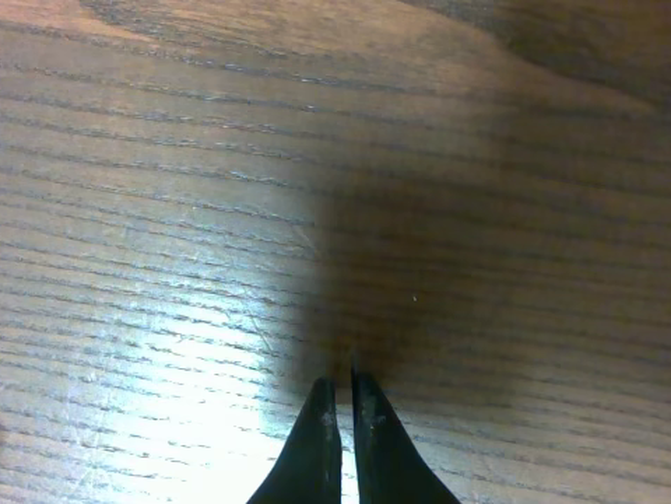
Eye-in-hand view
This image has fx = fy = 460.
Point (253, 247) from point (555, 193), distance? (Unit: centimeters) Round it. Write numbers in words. Six centimetres
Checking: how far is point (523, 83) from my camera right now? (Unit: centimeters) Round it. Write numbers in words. Nine centimetres
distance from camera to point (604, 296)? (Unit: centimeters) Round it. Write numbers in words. Ten centimetres
